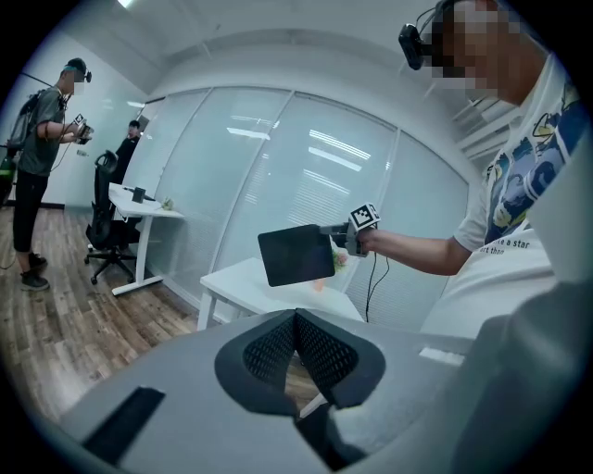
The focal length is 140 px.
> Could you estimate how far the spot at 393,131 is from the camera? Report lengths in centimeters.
Maybe 108.0 centimeters.
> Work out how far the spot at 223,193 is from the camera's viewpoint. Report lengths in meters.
I'd estimate 1.151 meters.
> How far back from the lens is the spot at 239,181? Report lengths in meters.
1.139 meters, roughly.
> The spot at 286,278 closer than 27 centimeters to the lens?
No.
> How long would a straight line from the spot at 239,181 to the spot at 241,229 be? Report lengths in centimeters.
It comes to 42.1 centimeters.
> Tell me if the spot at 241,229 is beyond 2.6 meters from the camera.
No.
